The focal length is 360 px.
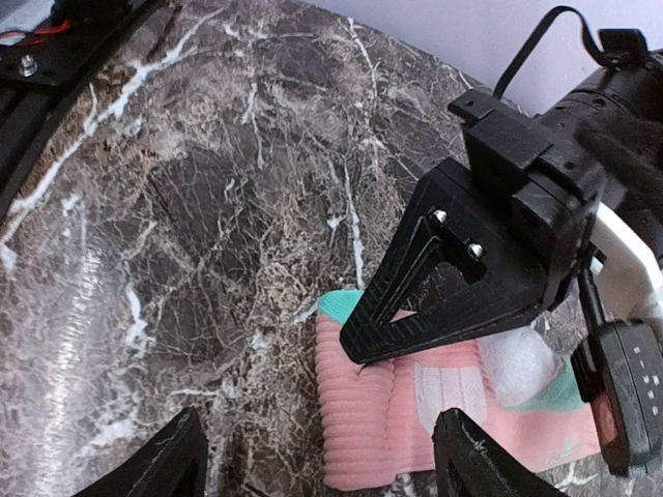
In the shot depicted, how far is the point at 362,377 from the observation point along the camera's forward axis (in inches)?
5.38

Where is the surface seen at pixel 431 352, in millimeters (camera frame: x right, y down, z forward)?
(58, 54, 176)

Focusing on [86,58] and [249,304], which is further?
[86,58]

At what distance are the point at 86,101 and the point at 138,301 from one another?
0.446ft

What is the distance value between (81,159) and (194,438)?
153 mm

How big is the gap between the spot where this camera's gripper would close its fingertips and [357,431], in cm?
4.0

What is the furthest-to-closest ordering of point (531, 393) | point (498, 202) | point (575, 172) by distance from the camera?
1. point (531, 393)
2. point (498, 202)
3. point (575, 172)

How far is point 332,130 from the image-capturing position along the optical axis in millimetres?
240

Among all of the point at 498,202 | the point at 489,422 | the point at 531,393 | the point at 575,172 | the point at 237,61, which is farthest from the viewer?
the point at 237,61

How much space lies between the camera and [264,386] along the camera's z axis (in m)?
0.143

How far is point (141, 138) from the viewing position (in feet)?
0.581

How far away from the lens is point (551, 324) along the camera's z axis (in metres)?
0.239

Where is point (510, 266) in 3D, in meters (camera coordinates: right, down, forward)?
(0.064, 0.006, 0.109)

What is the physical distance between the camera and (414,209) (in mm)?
140

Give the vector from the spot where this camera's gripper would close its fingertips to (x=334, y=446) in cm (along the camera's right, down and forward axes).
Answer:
(0.5, 2.5, 3.1)

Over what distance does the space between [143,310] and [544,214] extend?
0.153 meters

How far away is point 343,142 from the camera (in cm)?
23.8

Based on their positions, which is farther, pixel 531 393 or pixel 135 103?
pixel 135 103

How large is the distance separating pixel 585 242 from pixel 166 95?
23.7 cm

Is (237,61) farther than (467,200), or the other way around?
(237,61)

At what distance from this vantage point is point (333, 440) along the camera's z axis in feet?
0.412

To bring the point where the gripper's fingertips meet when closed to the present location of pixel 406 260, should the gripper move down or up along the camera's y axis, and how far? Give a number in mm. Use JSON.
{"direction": "up", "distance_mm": 47}

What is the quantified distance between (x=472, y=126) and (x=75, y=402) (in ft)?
0.591

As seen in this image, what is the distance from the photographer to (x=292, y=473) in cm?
12.8

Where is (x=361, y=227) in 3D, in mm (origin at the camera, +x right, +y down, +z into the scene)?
(23, -13, 206)

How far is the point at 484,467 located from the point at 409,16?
1.544ft

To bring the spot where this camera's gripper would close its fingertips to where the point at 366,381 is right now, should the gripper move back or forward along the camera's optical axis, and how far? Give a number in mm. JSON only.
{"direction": "forward", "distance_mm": 43}
